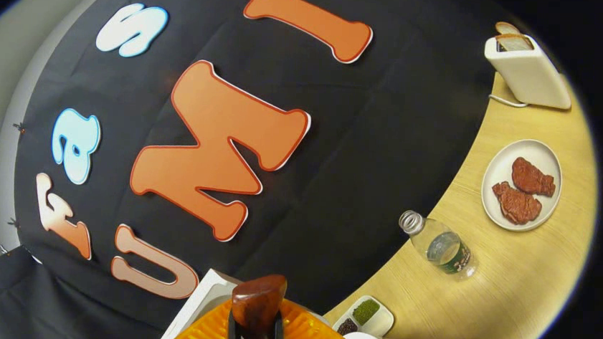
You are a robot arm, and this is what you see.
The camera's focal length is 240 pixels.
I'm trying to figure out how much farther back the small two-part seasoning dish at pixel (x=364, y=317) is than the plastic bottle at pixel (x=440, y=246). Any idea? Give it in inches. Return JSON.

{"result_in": 6.3}

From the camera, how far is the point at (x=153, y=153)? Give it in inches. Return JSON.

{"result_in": 17.4}

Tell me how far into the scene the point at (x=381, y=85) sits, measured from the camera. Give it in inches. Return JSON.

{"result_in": 19.0}

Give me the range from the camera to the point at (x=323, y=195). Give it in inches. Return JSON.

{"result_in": 20.3}

